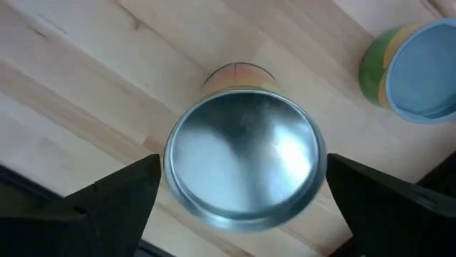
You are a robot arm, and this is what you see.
true width of the silver-topped can = 6 cm
the silver-topped can distance to camera = 10 cm
